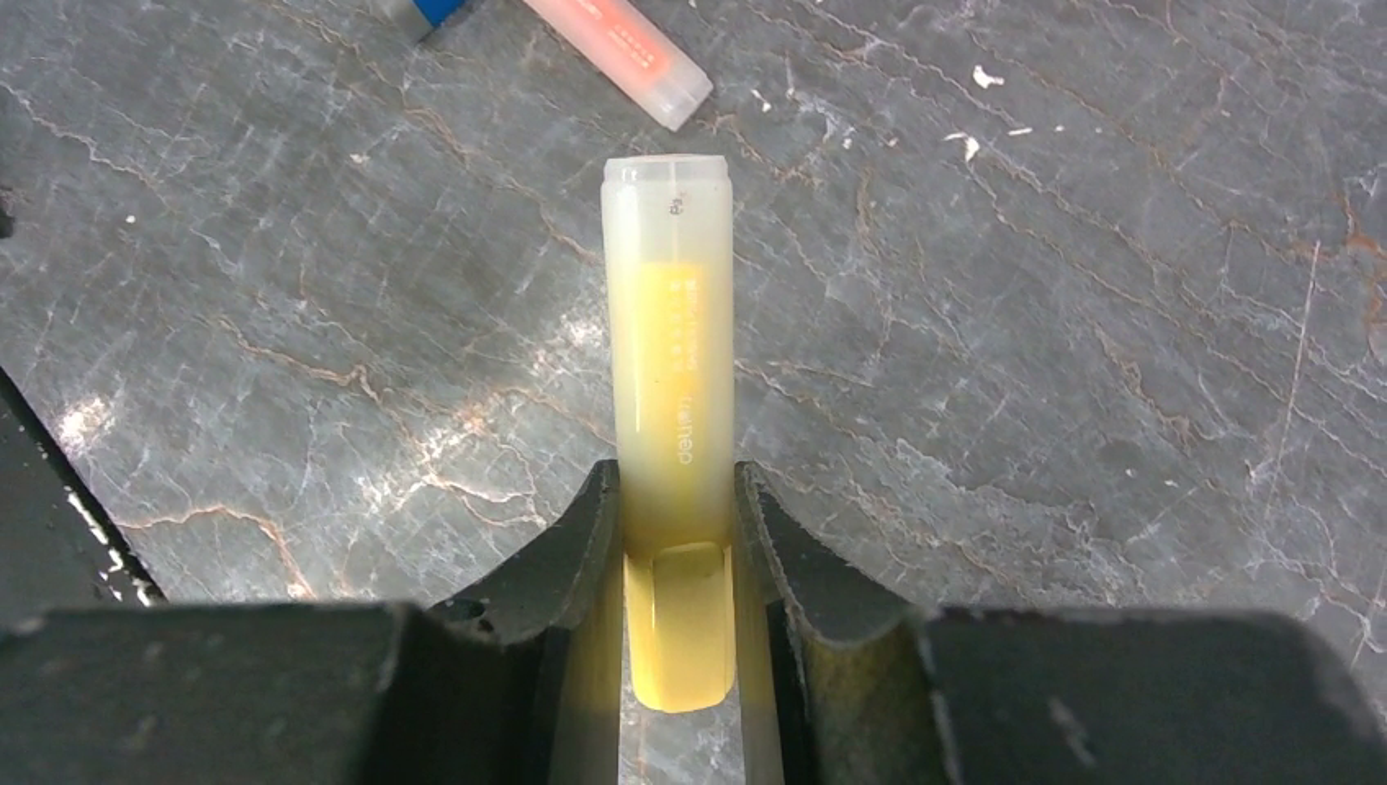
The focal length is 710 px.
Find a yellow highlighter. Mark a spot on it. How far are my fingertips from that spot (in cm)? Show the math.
Where the fingertips would meet: pixel (682, 474), depth: about 15.0 cm
Yellow highlighter: pixel (666, 192), depth: about 11.8 cm
Ahead = object depth - fingertip depth = 11.8 - 15.0 = -3.2 cm
Right of the fingertips: about -0.2 cm
Down from the fingertips: about -5.1 cm
Straight-line distance = sqrt(ahead^2 + right^2 + down^2) = sqrt((-3.2)^2 + (-0.2)^2 + (-5.1)^2) = 6.0 cm
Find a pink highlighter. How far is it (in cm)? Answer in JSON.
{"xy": [648, 58], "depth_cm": 23.6}
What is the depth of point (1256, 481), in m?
0.231
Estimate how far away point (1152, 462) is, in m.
0.234
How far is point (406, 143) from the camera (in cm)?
26.1
